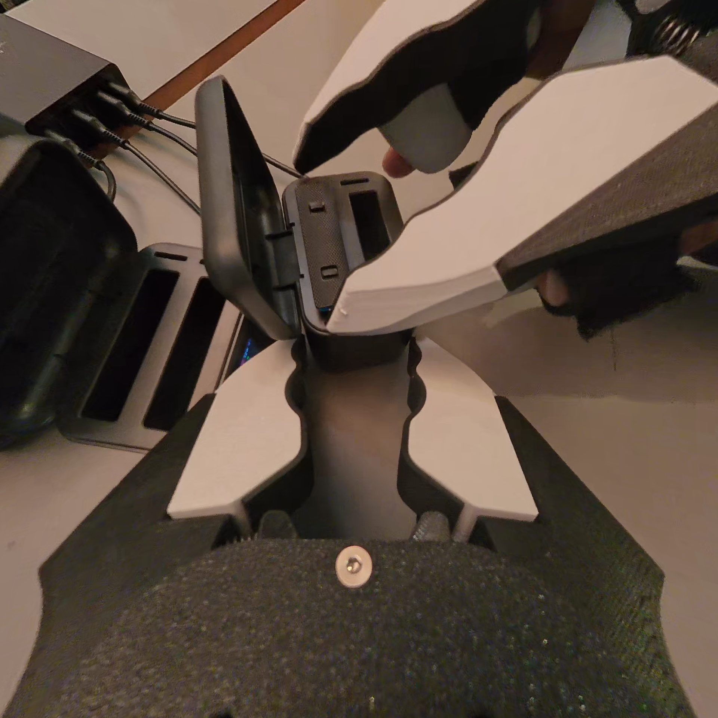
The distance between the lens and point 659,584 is 117 millimeters.
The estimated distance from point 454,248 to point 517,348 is 113 millimeters.
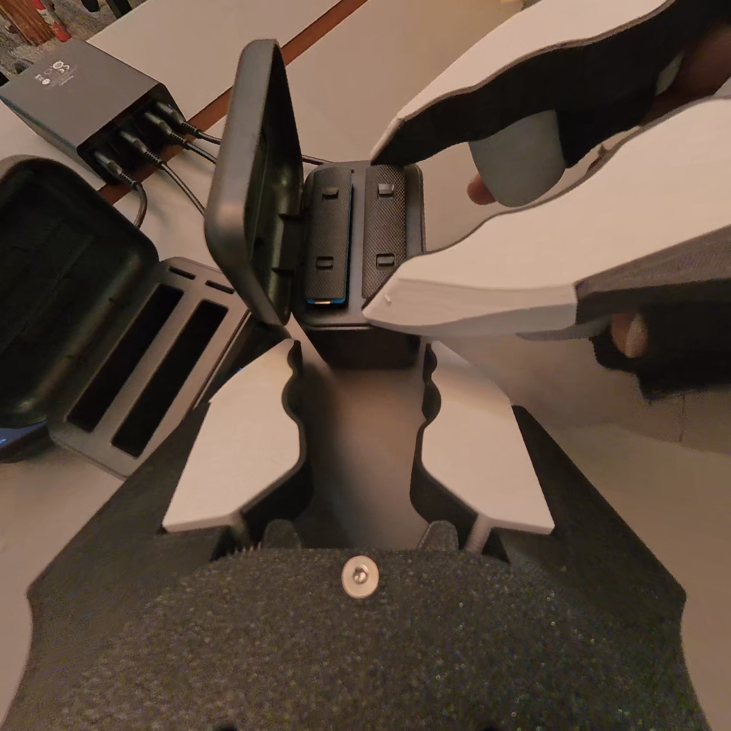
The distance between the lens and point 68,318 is 108 millimeters.
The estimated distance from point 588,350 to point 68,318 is 212 millimeters.
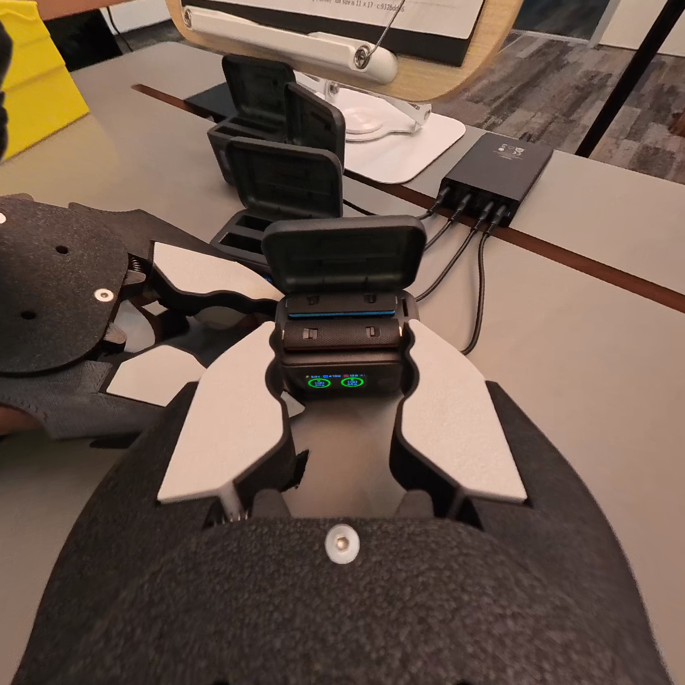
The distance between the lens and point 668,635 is 120 millimeters.
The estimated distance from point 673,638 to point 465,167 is 318 millimeters.
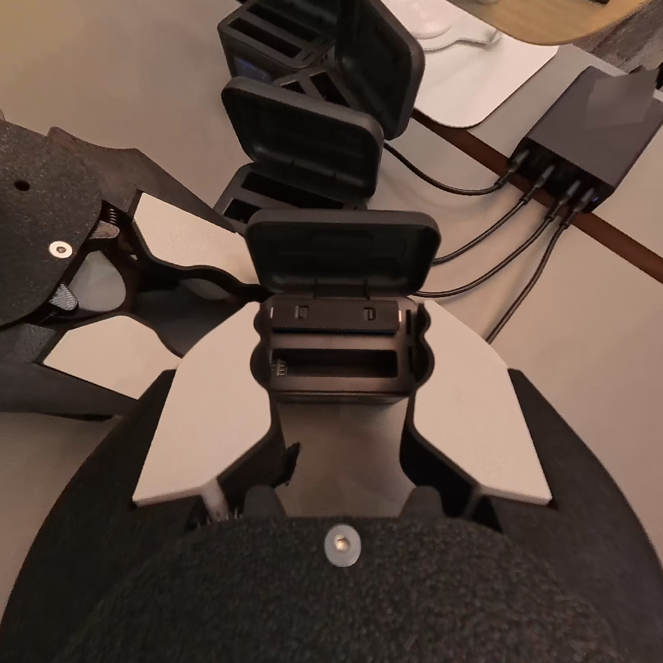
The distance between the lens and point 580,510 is 57 millimeters.
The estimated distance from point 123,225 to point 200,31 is 271 millimeters.
